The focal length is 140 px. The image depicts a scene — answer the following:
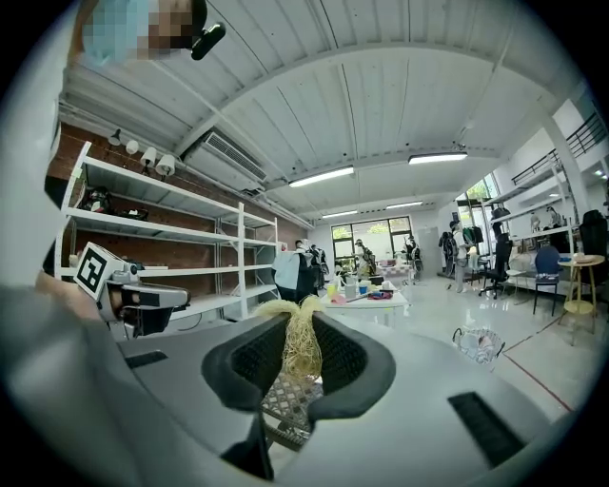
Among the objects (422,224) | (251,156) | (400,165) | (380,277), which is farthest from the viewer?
(422,224)

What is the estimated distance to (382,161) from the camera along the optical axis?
2280mm

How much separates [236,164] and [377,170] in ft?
9.504

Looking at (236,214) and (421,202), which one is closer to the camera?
(236,214)

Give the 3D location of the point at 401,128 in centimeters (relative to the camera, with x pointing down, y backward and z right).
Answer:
(-173.9, -163.5, 153.4)

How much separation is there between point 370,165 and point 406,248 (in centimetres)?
371.8

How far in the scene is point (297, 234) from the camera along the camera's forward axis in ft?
17.929

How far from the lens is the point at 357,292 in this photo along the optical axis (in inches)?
42.63

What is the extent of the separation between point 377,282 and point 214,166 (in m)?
2.743

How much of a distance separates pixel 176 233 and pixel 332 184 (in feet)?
10.987

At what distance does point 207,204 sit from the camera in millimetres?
1674

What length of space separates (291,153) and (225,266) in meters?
2.328

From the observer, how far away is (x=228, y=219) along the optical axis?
7.983 ft

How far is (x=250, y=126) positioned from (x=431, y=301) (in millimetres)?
4449

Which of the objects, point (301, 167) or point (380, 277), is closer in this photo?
point (380, 277)

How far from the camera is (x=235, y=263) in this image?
2572 millimetres

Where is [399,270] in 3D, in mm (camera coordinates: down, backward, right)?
(580, -2398, 1835)

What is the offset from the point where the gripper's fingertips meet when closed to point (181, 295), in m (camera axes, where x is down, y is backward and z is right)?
(0.031, -0.066, -0.178)

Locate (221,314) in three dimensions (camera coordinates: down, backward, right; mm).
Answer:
(1237, -2045, -1356)

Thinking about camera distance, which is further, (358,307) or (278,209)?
(278,209)

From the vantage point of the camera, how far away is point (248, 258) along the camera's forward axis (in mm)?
2978

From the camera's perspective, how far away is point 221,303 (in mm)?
1601

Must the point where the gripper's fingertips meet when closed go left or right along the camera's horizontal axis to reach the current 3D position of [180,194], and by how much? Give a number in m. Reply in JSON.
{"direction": "left", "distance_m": 1.354}

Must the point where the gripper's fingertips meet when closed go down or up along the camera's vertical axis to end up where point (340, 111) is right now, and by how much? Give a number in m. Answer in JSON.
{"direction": "up", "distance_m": 1.764}

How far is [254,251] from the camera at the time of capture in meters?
3.137

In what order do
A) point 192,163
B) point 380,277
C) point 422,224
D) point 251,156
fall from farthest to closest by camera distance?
point 422,224 → point 251,156 → point 192,163 → point 380,277

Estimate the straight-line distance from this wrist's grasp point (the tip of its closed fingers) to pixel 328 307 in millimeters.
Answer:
940
